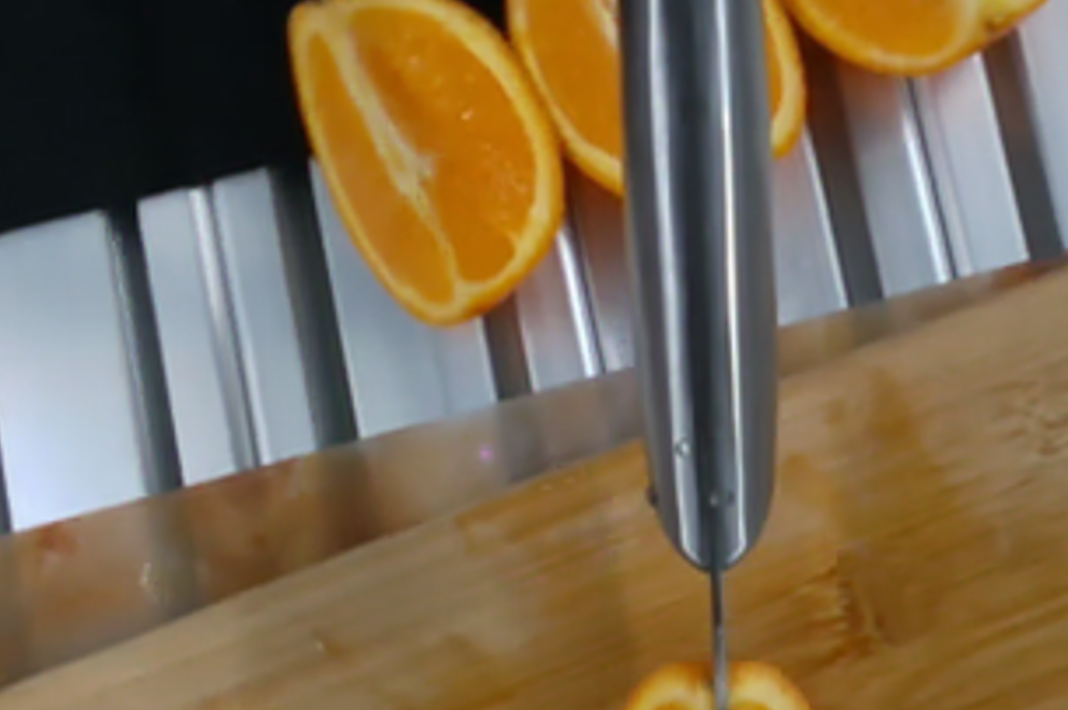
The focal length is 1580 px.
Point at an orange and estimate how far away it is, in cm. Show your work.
Pixel: (425, 120)
Edges: (331, 187), (532, 87)
Size in pixels = √((532 - 331)² + (187 - 87)²) = 225 px
Actual size ≈ 4.8 cm
Depth = focal length · actual size / size in pixels = 1580 · 4.8 / 225 = 33.7 cm
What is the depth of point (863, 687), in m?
0.32
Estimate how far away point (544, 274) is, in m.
0.35
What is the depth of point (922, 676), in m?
0.32
